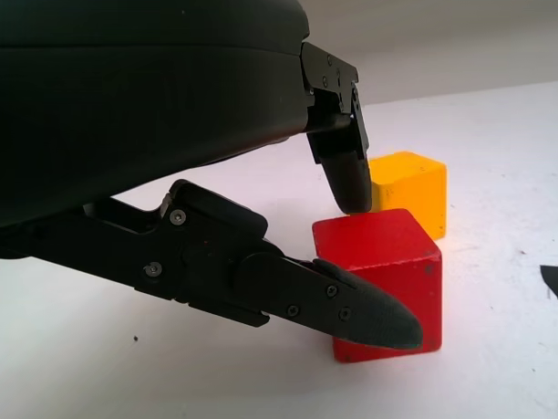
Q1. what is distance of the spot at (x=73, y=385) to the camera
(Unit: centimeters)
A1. The estimated depth of the spot at (x=73, y=385) from the camera is 17.6 centimeters.

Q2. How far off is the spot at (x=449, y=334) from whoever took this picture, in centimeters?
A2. Along the camera's viewing axis, the spot at (x=449, y=334) is 16.4 centimeters out.

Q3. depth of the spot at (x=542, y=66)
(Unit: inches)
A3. Measured from the camera, the spot at (x=542, y=66) is 19.5 inches away.

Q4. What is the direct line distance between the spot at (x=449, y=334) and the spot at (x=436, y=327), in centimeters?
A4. The real-world distance between the spot at (x=449, y=334) and the spot at (x=436, y=327) is approximately 2.3 centimeters.

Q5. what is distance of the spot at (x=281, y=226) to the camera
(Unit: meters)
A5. Measured from the camera, the spot at (x=281, y=226) is 0.291 meters away.

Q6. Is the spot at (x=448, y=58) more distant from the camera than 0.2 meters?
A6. Yes.

